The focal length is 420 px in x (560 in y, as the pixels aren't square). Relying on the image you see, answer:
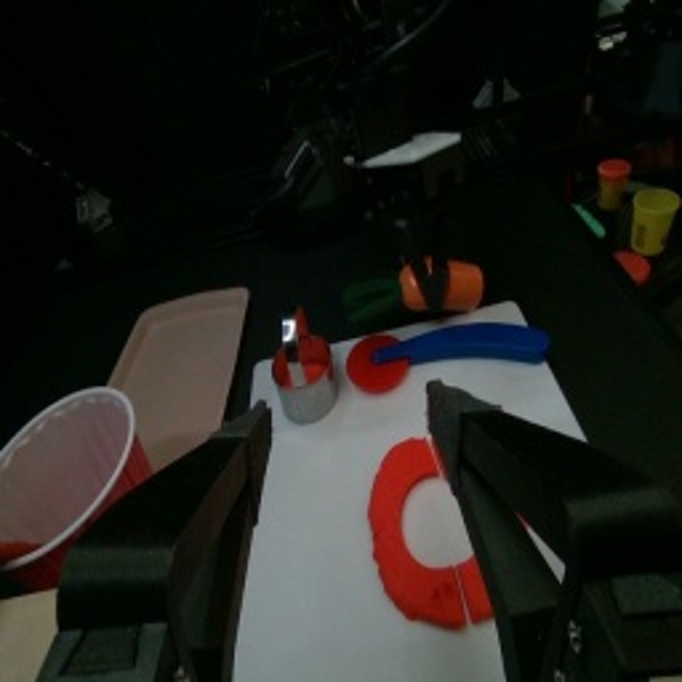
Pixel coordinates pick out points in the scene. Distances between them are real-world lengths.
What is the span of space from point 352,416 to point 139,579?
0.975ft

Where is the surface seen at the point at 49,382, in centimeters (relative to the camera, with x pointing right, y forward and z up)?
(-35.0, 49.5, -3.4)

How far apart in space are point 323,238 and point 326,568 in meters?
0.35

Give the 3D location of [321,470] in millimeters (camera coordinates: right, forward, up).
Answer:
(-17, 338, -76)

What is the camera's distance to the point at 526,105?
2.237 feet

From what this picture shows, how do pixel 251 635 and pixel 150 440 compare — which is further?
pixel 150 440

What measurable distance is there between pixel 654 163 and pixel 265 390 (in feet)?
2.58

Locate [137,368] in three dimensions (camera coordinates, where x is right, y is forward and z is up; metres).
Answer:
(-0.231, 0.470, -0.021)

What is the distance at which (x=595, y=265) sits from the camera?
425mm

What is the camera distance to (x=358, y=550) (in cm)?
29.1

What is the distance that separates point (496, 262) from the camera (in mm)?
461

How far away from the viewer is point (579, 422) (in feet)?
1.06

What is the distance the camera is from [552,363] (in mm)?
362

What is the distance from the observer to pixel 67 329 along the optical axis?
55.8cm

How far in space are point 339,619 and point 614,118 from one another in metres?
0.67

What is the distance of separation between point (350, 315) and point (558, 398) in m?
0.21

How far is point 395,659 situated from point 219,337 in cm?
32.0

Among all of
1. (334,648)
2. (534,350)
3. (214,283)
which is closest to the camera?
(334,648)

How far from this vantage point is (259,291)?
0.52 m

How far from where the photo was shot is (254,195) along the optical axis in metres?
0.68

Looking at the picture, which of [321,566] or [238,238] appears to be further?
[238,238]

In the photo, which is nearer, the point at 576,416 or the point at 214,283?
the point at 576,416

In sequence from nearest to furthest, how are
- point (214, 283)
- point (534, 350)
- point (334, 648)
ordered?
point (334, 648) → point (534, 350) → point (214, 283)
